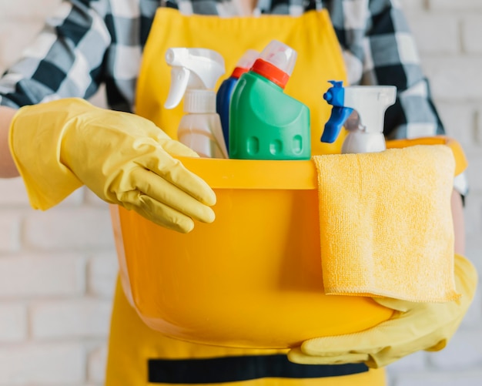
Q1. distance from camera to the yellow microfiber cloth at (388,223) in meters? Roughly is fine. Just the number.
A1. 1.2

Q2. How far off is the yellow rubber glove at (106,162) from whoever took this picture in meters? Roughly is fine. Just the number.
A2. 1.1

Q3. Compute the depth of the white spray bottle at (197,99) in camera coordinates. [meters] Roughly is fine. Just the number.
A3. 1.3

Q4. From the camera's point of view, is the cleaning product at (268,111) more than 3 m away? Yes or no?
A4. No.

